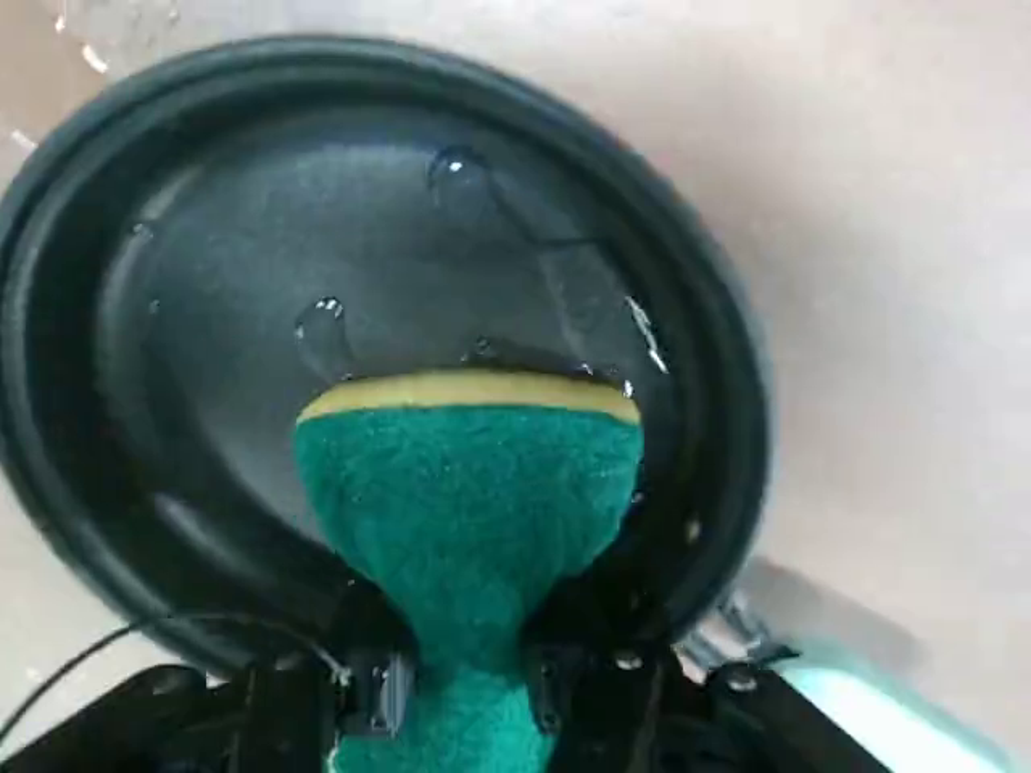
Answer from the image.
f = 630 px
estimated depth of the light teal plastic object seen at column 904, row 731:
135mm
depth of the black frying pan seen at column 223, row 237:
135mm
